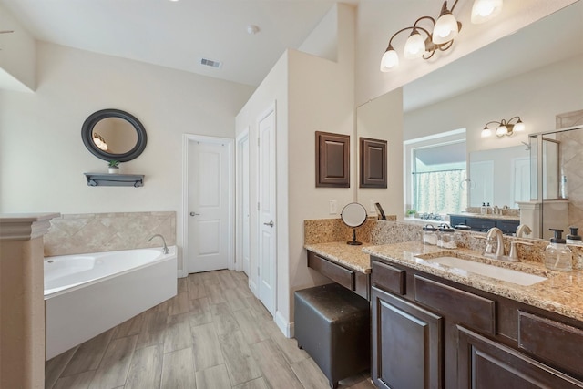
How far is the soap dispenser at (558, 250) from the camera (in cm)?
107.0
